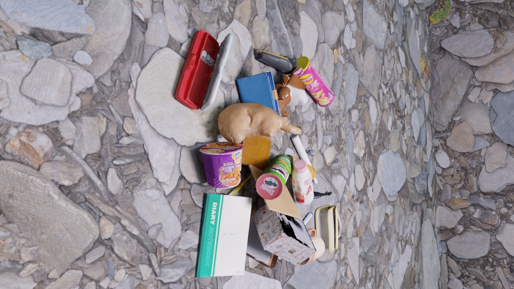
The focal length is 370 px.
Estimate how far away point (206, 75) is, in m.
0.852
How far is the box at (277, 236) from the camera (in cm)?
108.2
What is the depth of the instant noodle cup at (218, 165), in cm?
92.5
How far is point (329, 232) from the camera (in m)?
1.375
